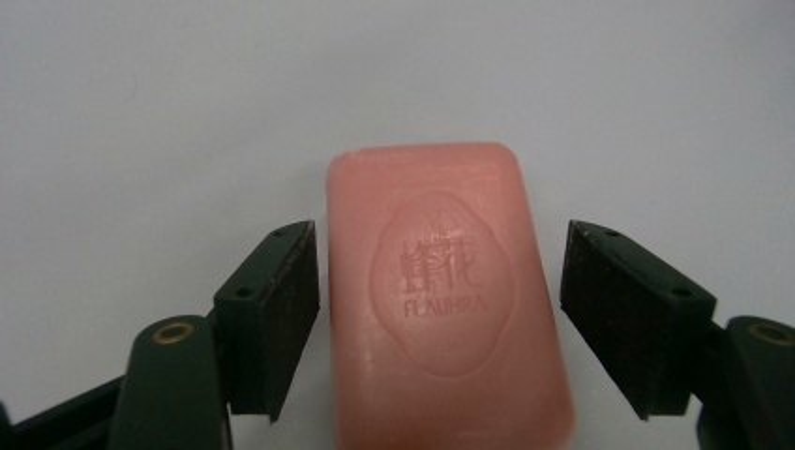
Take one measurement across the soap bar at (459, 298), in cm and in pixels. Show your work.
Actual size ≈ 5.0 cm
Endpoints: (330, 304), (547, 294)
Size in the image = √((547 - 330)² + (304 - 294)²) = 217 px
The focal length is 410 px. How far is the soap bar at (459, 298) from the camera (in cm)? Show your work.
Distance = focal length · actual size / size in the image = 410 · 5.0 / 217 = 9.4 cm
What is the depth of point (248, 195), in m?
0.131
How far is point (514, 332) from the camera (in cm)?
9.0
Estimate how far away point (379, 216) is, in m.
0.100
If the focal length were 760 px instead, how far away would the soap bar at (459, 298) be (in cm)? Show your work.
Distance = focal length · actual size / size in the image = 760 · 5.0 / 217 = 17.5 cm
